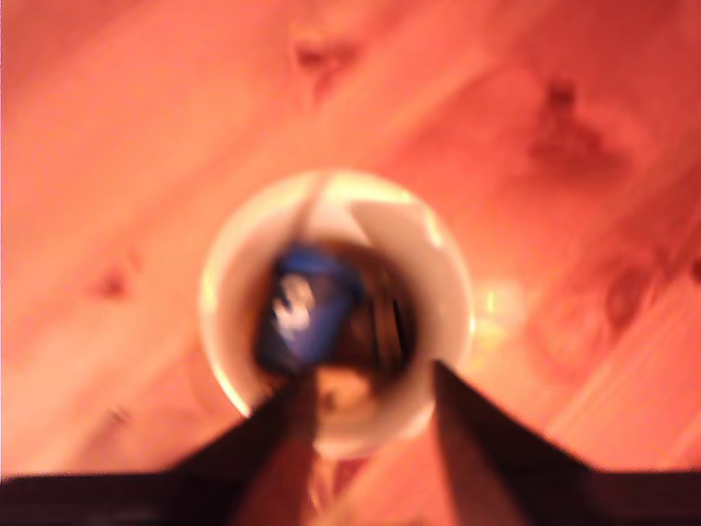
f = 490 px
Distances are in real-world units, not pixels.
How far is it from the spot at pixel column 98, row 221 over to the spot at pixel column 308, row 136? -> 0.106 m
Give me the depth of the spot at pixel column 98, row 221. -> 0.229 m
How much distance lies between the spot at pixel column 675, row 391 and the spot at pixel column 175, row 227, point to point? -> 0.245 m
What's the as-the-crow-flies distance from the spot at pixel column 627, row 70 to the spot at pixel column 380, row 251? -> 0.187 m
Where along the depth axis is the spot at pixel column 543, row 364, counting from the camera? -> 0.230 m
